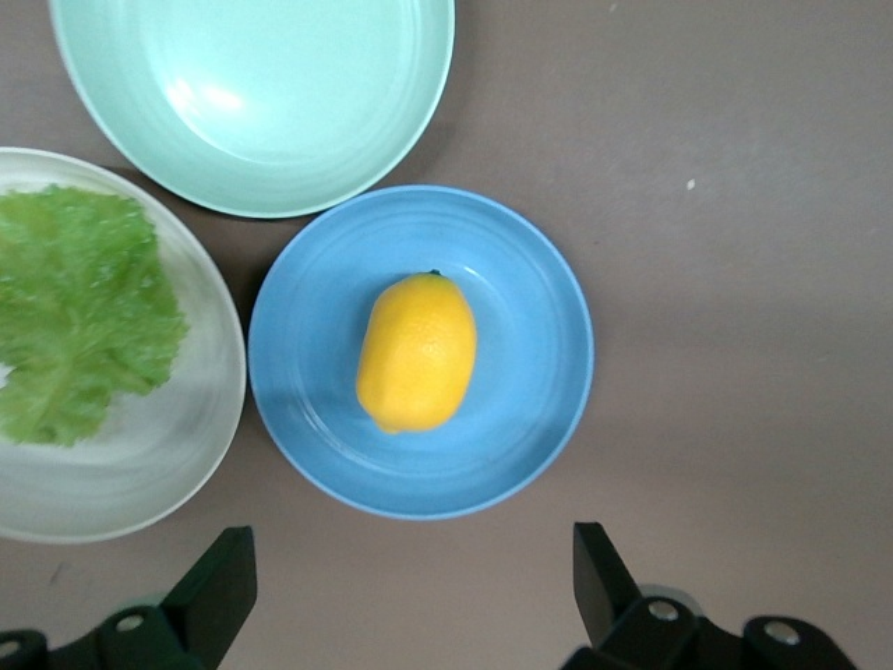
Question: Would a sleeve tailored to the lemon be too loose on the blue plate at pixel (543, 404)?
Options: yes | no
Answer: no

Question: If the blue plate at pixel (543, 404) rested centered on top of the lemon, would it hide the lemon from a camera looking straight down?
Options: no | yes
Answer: yes

